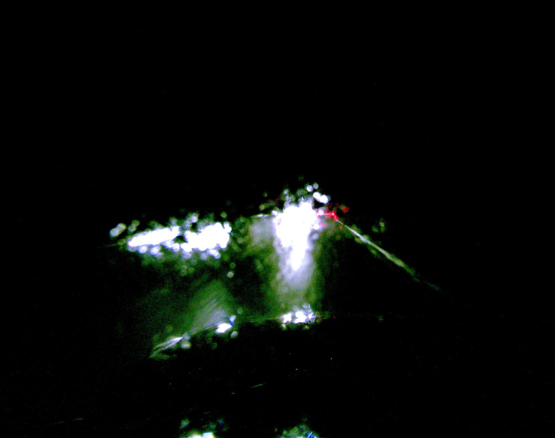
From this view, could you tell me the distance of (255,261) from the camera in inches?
325

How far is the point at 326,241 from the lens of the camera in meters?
12.6

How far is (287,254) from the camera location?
372 inches

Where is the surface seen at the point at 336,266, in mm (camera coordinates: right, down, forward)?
(1536, 1223, 7164)

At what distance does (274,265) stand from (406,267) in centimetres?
341

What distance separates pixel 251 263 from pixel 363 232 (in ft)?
29.0

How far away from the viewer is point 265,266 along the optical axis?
769cm

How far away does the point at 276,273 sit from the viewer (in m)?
6.90

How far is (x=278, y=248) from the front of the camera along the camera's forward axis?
10.8 meters

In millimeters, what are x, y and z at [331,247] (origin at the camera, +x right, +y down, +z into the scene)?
(2061, 1088, 10650)

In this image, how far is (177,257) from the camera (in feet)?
27.5

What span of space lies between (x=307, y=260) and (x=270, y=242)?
15.9 feet

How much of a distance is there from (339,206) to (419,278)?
21.4 metres

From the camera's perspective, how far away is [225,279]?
6346 mm

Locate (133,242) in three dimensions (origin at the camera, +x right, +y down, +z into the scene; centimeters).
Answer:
(-504, 81, 1079)

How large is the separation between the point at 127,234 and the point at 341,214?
64.7ft

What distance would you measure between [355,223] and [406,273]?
14.6 metres

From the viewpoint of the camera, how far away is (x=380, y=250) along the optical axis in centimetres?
957
